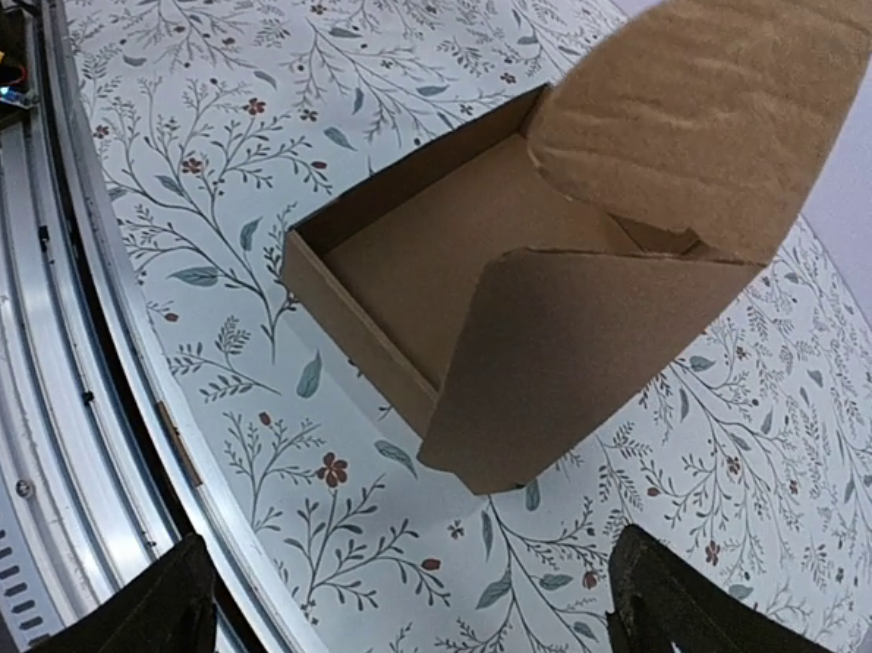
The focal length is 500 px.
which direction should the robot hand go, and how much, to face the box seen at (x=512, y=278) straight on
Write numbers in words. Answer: Right: twenty millimetres; up: fifty-one millimetres.
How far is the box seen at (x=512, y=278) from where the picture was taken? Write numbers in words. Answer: Ninety-seven millimetres.
